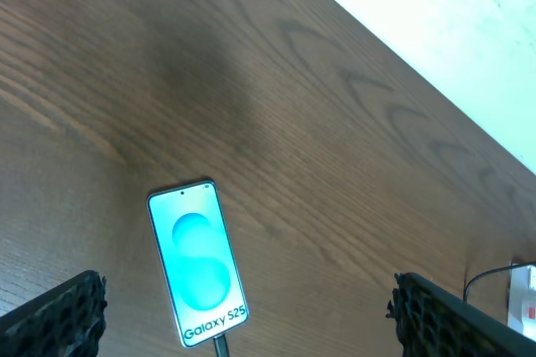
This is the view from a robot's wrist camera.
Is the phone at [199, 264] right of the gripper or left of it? Left
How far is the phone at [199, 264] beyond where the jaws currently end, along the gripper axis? 175 mm
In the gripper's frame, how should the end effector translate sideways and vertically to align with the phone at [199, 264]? Left 47 mm, down 143 mm
